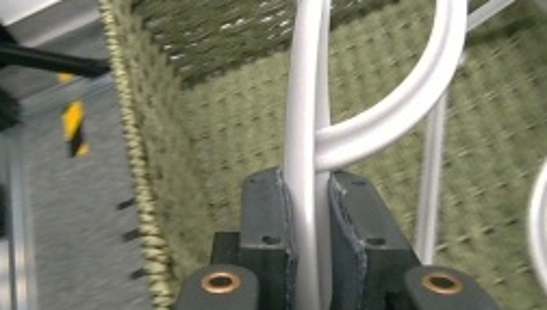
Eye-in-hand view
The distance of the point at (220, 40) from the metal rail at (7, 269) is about 964 mm.
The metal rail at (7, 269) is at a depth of 1026 mm.
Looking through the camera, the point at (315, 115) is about 100 mm away.
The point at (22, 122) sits 1255 mm from the camera.
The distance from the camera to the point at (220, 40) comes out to 324 mm.
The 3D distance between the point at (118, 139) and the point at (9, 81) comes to 409 mm.
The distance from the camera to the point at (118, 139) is 1154 mm.
